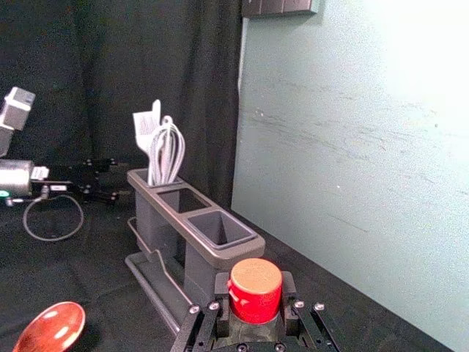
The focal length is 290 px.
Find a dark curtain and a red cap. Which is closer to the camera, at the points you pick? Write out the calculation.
Dark curtain: at (133, 66), depth ≈ 87.0 cm
Red cap: at (256, 291), depth ≈ 13.2 cm
Comparison: 13.2 < 87.0
Closer: red cap
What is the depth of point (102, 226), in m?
0.557
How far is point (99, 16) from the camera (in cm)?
77.2
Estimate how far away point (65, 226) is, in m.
0.541
